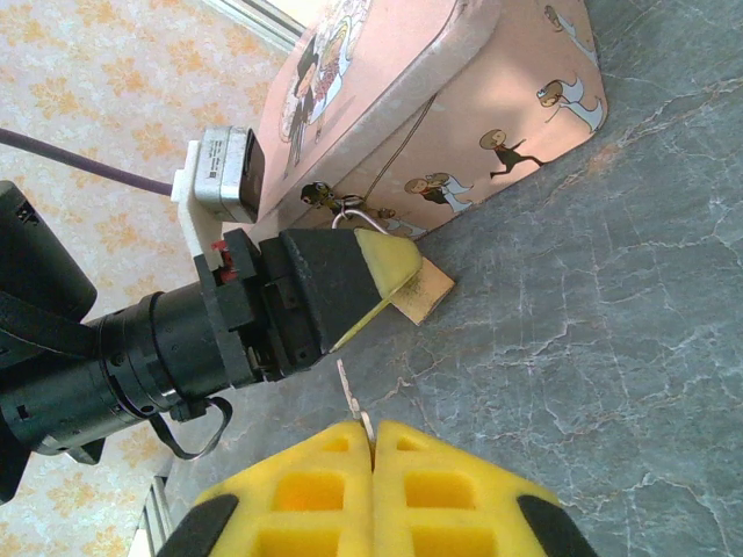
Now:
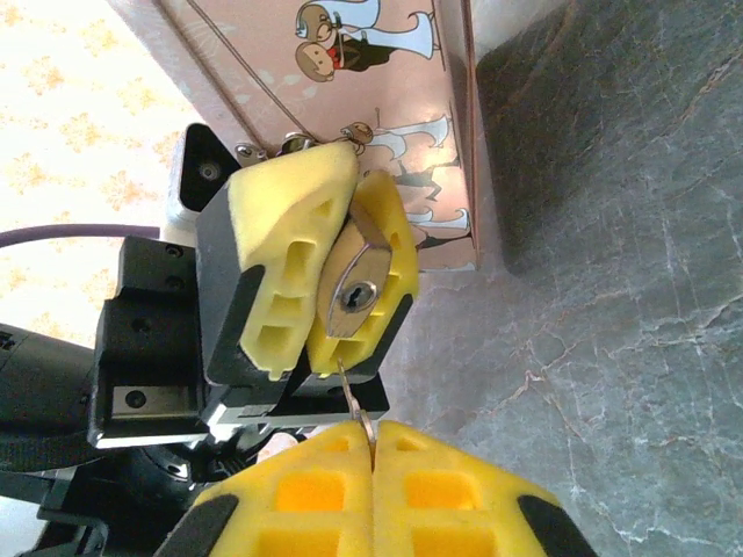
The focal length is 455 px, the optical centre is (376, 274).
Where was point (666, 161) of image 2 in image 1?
[529, 231]
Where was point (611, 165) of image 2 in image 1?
[491, 223]
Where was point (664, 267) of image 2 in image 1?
[516, 308]
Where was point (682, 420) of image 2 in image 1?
[510, 420]
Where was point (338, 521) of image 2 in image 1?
on the gripper
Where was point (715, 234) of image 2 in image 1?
[552, 290]
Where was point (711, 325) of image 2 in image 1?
[540, 353]
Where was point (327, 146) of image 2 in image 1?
moved
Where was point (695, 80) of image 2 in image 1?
[557, 178]
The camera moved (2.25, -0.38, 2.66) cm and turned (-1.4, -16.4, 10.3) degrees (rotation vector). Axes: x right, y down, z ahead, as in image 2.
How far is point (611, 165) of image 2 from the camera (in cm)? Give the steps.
Same point in image 1: (491, 223)
Lens distortion: small
Corrected for the turn = (491, 223) rotated by (1.4, 16.4, -10.3) degrees = (631, 170)
Disparity in x = 631 - 611 = 20 px
Pixels from centre = 631 - 376 = 255 px
Depth = (focal length * move right - pixels from centre * move ahead) / disparity = (455 * 2.25 - 255 * 2.66) / 20 = (1023.75 - 678.3) / 20 = 345.45 / 20 = 17.3 cm
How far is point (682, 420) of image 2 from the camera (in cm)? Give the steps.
Same point in image 1: (510, 420)
Lens distortion: small
Corrected for the turn = (510, 420) rotated by (1.4, 16.4, -10.3) degrees = (695, 386)
Disparity in y = 386 - 420 = -34 px
Pixels from centre = 386 - 274 = 112 px
Depth = (focal length * move down - pixels from centre * move ahead) / disparity = (455 * (-0.38) - 112 * 2.66) / (-34) = (-172.9 - 297.92) / (-34) = -470.82 / (-34) = 13.8 cm
